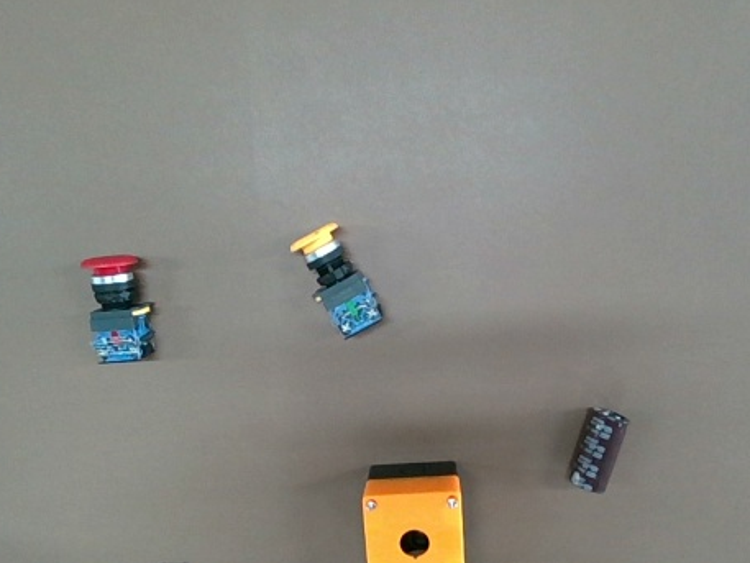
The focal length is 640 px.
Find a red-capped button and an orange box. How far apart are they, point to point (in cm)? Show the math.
Red-capped button: at (105, 265), depth ≈ 45.8 cm
Orange box: at (412, 499), depth ≈ 46.0 cm
Offset in the image plane ≈ 28.0 cm
Depth offset = 46.0 - 45.8 = 0.2 cm
Distance = sqrt(offset in the image plane^2 + depth offset^2) = sqrt(28.0^2 + 0.2^2) = 28.0 cm
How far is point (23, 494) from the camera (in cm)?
52.2
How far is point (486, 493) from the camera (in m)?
0.53
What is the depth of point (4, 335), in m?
0.49
